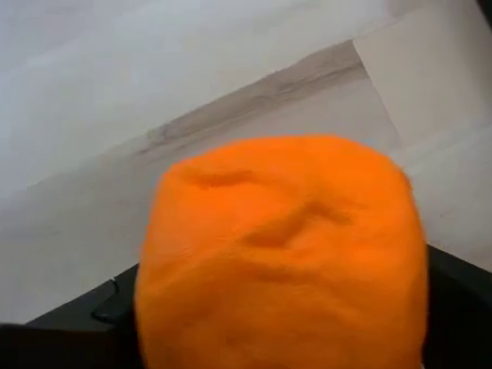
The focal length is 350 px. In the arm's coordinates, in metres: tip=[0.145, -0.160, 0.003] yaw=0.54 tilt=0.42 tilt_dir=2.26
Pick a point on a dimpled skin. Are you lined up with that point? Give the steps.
Dimpled skin: pixel (286, 260)
Spot straight below the gripper: (301, 252)
Offset right in the image ≈ -0.004 m
Offset up in the image ≈ 0.003 m
Image right, in the arm's axes = (cos(yaw), sin(yaw)) = (cos(0.54), sin(0.54)) = (0.858, 0.514)
Image up, in the arm's axes = (-sin(yaw), cos(yaw)) = (-0.514, 0.858)
Move = offset right × image right + offset up × image up = -0.004 × (0.858, 0.514) + 0.003 × (-0.514, 0.858) = (-0.005, 0.001) m
New position = tip + move = (0.145, -0.160) + (-0.005, 0.001) = (0.140, -0.159) m
Distance to move = √((-0.005)² + 0.001²) = 0.005 m
Lined up (within 0.02 m)? 0.005 < 0.02, so yes
